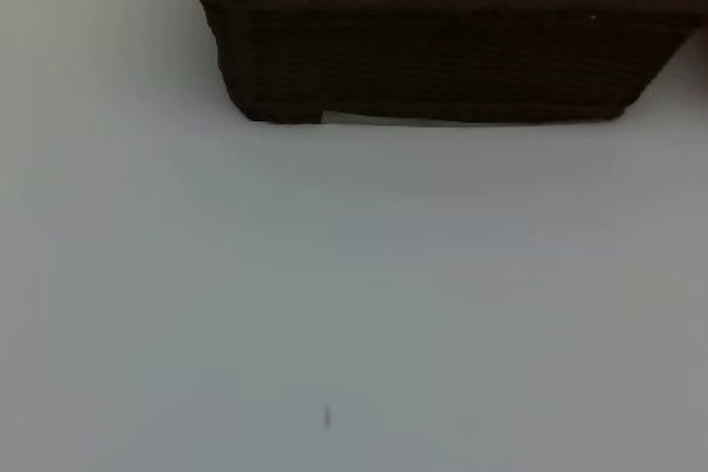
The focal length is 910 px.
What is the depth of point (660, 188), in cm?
51.6
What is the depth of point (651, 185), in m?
0.52
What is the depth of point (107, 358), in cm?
42.9
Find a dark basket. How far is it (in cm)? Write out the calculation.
Position in the image: (431, 60)
Edges: (215, 39), (686, 39)
Apparent span = 686 - 215 = 471 px
Real span ≈ 24.7 cm
Distance from the camera = focal length * real span / apparent span = 910 * 24.7 / 471 = 47.7 cm
